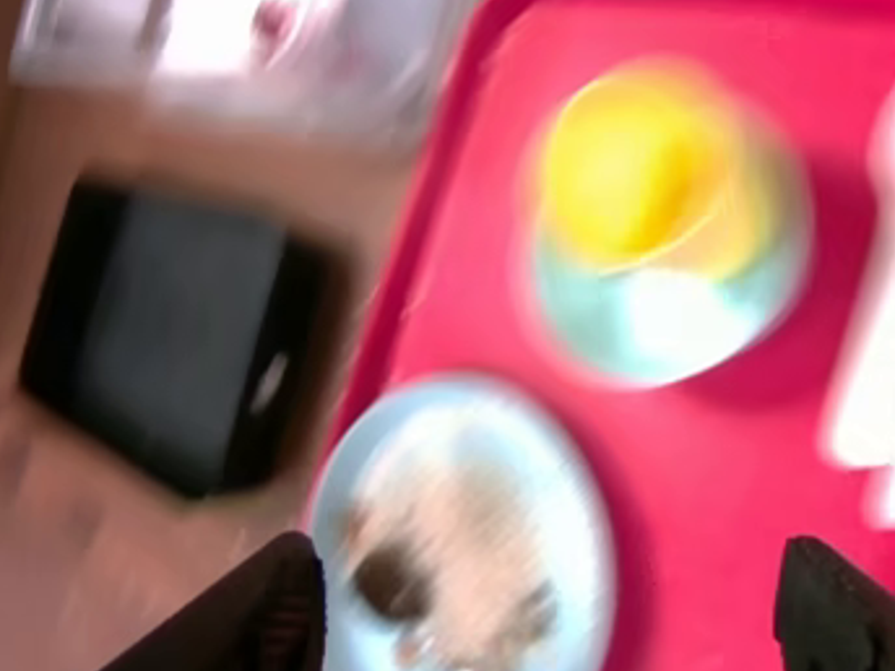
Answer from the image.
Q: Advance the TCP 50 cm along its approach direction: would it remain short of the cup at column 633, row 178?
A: No
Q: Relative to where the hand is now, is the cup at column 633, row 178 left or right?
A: From the hand's current position, the cup at column 633, row 178 is to the right.
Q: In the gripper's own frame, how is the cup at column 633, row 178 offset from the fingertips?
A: In gripper coordinates, the offset from the fingertips to the cup at column 633, row 178 is 2.9 cm to the right, 2.6 cm down and 21.5 cm forward.
